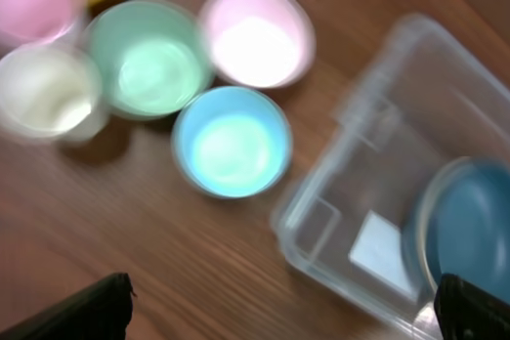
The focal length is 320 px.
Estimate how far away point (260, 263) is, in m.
0.383
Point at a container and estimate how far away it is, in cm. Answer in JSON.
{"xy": [432, 112], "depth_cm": 41.7}
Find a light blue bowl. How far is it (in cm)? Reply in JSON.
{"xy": [232, 136], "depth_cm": 38.2}
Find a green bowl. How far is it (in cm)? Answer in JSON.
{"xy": [145, 45], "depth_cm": 36.2}
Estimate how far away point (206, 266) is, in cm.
36.6
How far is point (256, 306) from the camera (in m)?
0.378
